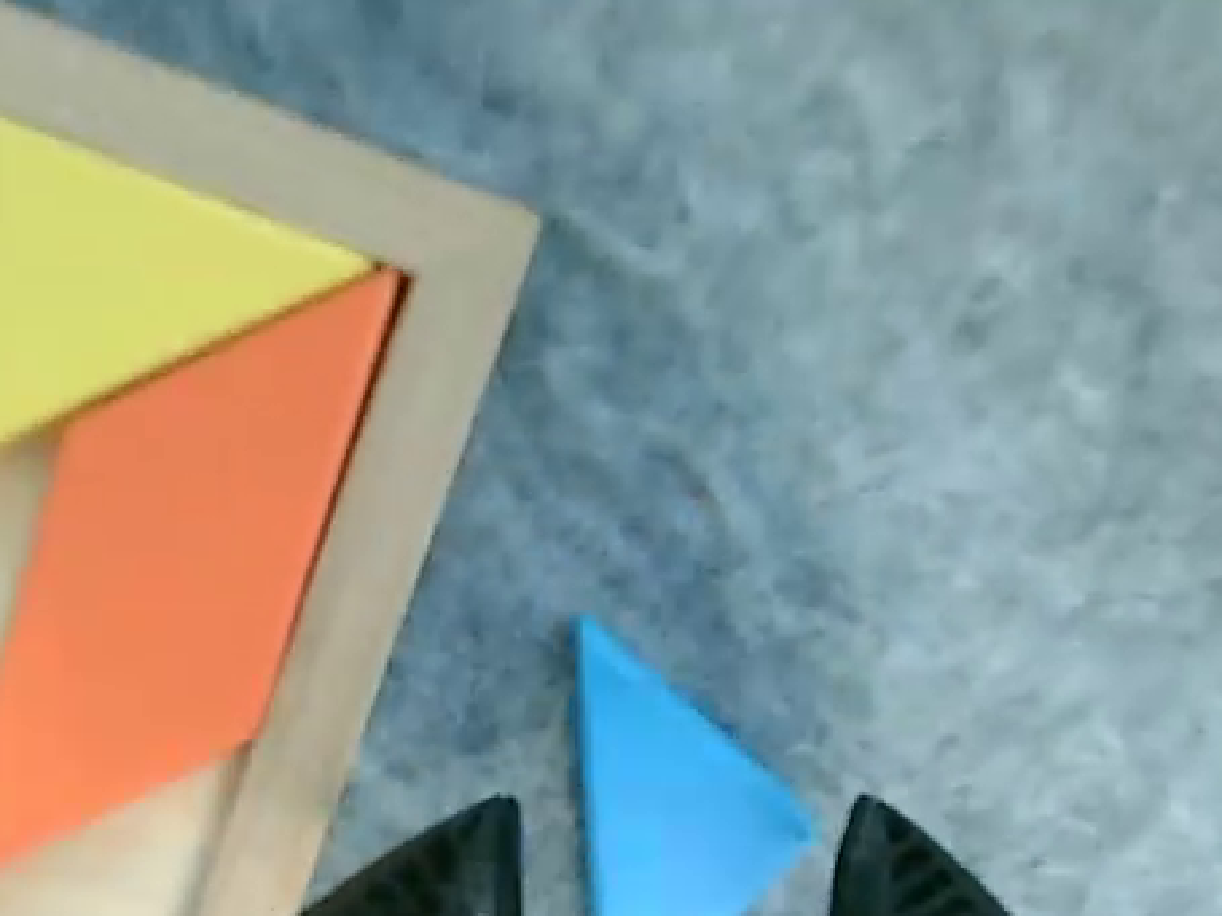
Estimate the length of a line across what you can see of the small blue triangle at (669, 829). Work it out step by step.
True span ≈ 2.5 cm
Edge pixels: (584, 836), (809, 819)
Apparent span = √((809 - 584)² + (836 - 819)²) = 226 px
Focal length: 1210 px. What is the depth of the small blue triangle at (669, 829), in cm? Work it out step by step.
Distance from the camera = focal length × true span / apparent span = 1210 × 2.5 / 226 = 13.4 cm
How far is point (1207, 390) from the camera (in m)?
0.14
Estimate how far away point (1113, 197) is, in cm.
13.3
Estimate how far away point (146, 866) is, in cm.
12.6
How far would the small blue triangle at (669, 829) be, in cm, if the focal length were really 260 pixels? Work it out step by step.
Distance from the camera = focal length × true span / apparent span = 260 × 2.5 / 226 = 2.9 cm
